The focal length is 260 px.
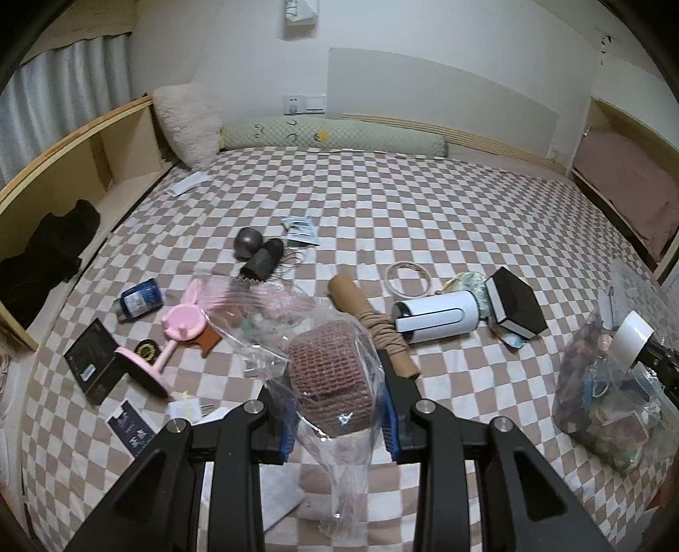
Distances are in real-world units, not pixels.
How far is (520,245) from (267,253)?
61.0cm

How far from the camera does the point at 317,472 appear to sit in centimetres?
25.4

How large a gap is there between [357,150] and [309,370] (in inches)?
36.46

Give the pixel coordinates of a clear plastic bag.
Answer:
(340, 429)

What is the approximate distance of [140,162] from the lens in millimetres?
624

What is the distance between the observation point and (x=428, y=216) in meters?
0.598

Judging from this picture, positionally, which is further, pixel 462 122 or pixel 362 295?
pixel 462 122

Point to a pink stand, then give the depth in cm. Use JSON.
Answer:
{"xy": [173, 339], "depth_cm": 33.4}

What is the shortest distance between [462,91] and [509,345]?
1033 millimetres

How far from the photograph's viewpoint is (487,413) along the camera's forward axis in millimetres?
292

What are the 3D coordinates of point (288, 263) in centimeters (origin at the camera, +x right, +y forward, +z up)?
(-8.8, 48.1, 5.4)

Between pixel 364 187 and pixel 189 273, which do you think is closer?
pixel 189 273

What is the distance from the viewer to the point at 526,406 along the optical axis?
0.961 ft

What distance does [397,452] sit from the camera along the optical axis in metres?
0.064

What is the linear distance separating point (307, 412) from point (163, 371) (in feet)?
1.133

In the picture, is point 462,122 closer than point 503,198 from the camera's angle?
No

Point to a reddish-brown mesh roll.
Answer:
[331, 378]

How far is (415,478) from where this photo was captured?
0.243m

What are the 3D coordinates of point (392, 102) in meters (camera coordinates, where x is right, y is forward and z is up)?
(0.226, 0.830, 0.761)

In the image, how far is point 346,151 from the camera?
2.736ft
